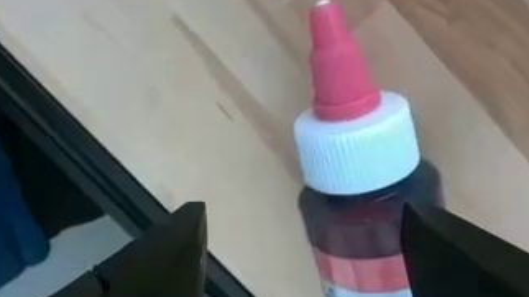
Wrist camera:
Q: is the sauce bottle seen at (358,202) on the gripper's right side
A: Yes.
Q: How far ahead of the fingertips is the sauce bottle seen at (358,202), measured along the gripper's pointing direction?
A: 1.1 cm.
